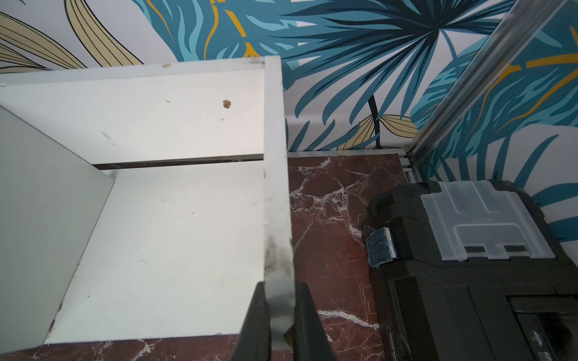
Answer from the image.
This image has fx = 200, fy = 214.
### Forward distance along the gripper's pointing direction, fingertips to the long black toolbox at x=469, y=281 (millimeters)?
94

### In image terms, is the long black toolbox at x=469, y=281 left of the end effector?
no

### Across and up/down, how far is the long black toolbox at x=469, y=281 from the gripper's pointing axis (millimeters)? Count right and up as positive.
[207, -111]

